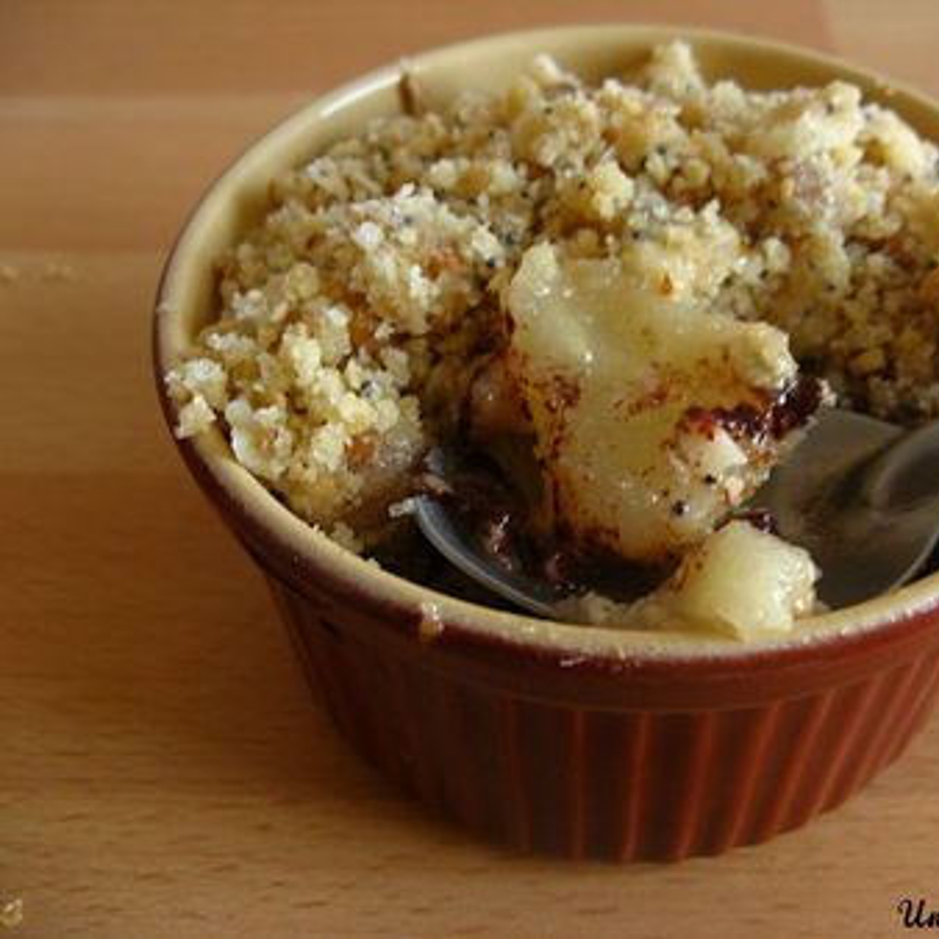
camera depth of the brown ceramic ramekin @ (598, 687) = 18.0 cm
